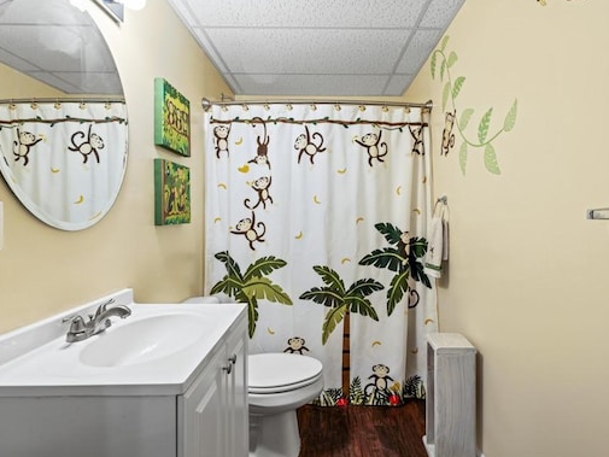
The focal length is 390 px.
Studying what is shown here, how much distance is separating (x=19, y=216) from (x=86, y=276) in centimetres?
34

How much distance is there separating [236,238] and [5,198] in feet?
4.93

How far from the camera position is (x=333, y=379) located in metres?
2.45

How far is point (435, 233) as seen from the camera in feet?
6.86

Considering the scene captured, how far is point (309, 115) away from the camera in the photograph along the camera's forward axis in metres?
2.40

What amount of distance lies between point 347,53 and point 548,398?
7.01 feet

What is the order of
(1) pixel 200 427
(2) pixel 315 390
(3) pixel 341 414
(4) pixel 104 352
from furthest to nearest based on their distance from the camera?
(3) pixel 341 414 > (2) pixel 315 390 > (4) pixel 104 352 > (1) pixel 200 427

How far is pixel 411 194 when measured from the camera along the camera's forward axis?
2.42 metres

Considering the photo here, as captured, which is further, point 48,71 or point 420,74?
point 420,74

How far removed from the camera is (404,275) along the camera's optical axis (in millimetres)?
2396

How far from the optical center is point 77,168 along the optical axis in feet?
4.16

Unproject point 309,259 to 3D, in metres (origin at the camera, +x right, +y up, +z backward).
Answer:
(0.04, -0.19, -2.43)

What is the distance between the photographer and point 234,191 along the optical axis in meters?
2.46

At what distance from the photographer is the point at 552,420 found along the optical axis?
119 cm

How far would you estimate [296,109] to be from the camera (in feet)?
7.90

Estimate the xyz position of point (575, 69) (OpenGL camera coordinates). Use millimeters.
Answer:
(758, 445, -1025)

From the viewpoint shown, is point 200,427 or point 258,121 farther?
point 258,121

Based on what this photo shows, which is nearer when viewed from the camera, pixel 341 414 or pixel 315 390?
pixel 315 390

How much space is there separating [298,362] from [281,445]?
390 mm

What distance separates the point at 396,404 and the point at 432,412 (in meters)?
0.49

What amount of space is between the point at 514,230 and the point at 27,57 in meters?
1.62

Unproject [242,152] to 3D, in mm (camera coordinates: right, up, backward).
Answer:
(-377, 476, -2448)

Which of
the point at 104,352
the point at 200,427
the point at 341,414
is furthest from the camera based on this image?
the point at 341,414
